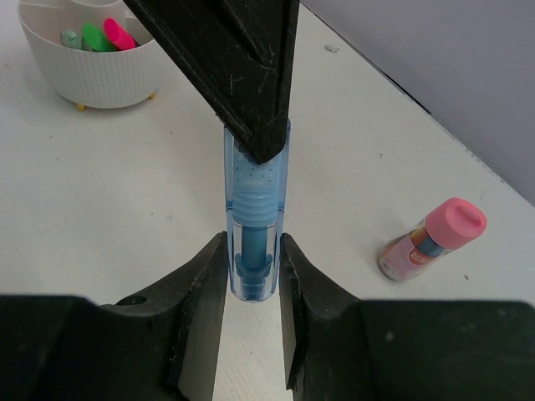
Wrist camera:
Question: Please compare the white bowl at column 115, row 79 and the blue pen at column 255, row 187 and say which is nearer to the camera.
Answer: the blue pen

